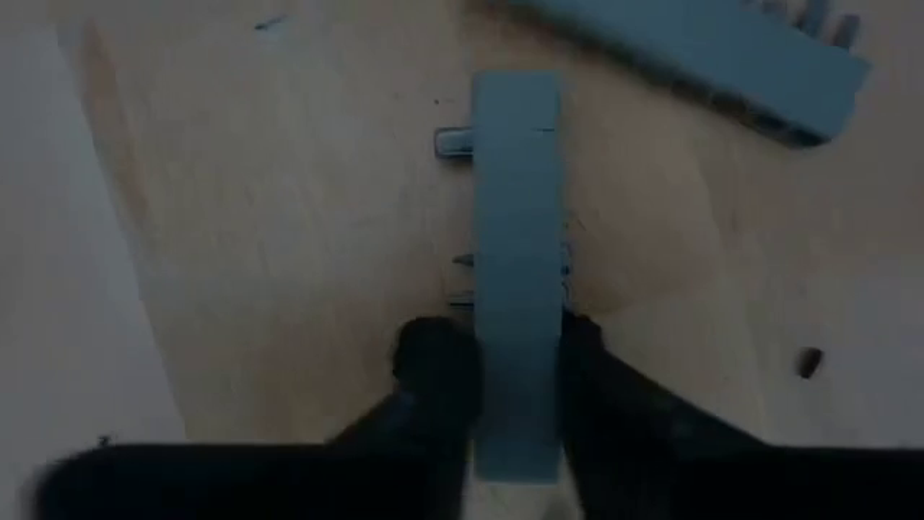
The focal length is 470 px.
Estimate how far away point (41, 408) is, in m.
0.102
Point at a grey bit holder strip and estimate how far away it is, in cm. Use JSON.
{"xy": [508, 142], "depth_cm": 9.6}
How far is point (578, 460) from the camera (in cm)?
8.5
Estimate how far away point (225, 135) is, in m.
0.099
